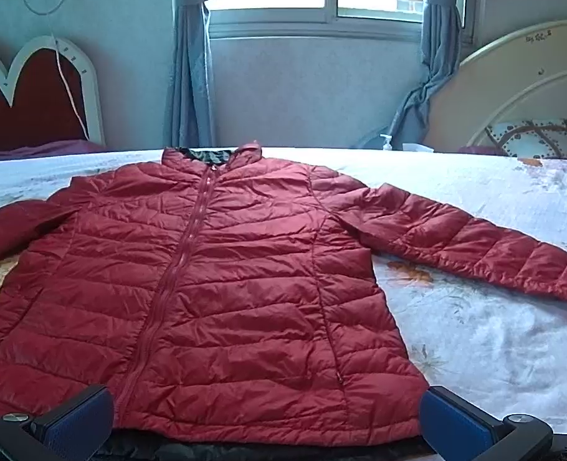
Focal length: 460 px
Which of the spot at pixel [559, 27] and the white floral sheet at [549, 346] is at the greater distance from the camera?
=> The spot at pixel [559, 27]
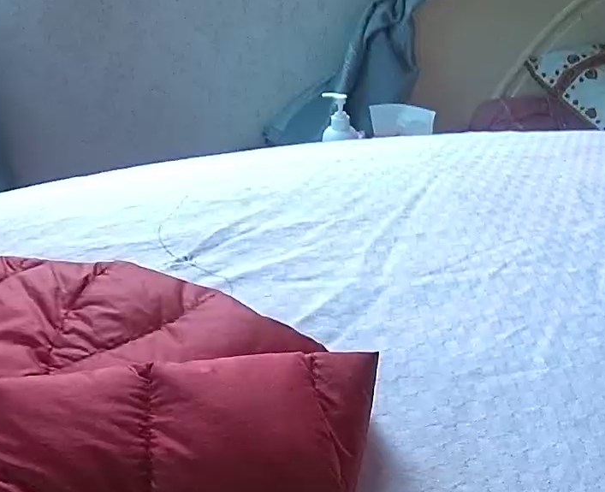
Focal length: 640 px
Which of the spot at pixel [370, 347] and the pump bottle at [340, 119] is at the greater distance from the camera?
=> The pump bottle at [340, 119]
